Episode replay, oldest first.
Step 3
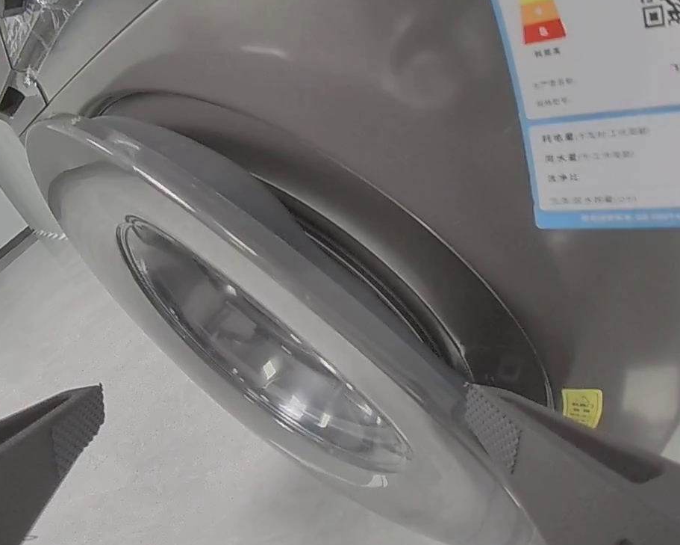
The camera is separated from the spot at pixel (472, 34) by 84 mm.
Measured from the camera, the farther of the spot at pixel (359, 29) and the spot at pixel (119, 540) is the spot at pixel (119, 540).
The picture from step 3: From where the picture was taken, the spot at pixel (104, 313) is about 1442 mm away.
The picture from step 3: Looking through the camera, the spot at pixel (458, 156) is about 113 mm away.
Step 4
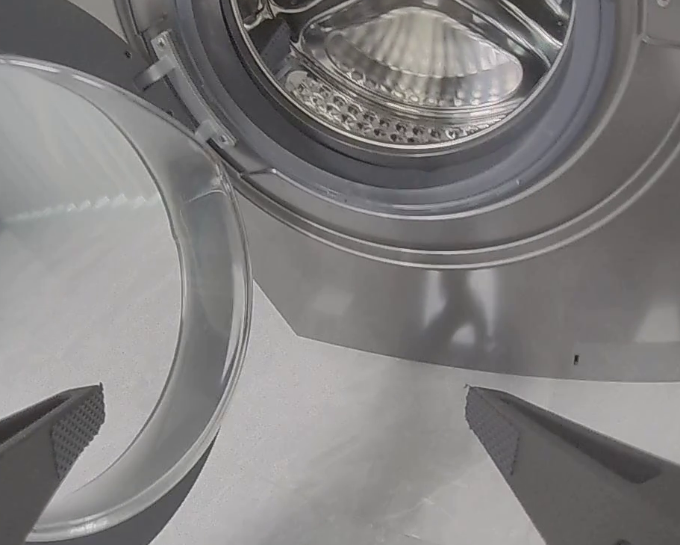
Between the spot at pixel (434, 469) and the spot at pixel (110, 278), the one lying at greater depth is the spot at pixel (110, 278).
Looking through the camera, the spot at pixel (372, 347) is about 595 mm away.
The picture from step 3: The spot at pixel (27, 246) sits 2839 mm from the camera.
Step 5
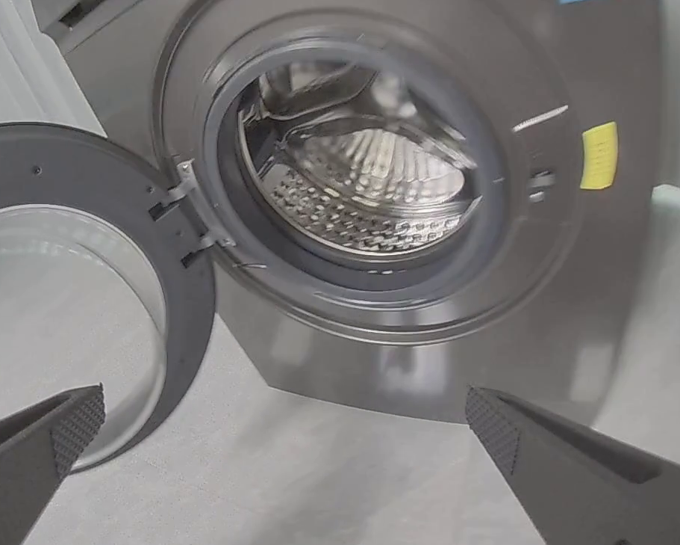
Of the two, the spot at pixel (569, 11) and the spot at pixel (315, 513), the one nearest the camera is the spot at pixel (569, 11).
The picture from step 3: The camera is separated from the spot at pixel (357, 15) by 92 mm.
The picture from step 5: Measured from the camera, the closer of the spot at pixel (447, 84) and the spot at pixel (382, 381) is the spot at pixel (447, 84).
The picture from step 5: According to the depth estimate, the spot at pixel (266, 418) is 768 mm from the camera.
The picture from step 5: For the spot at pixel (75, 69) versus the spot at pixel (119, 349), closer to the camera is the spot at pixel (75, 69).
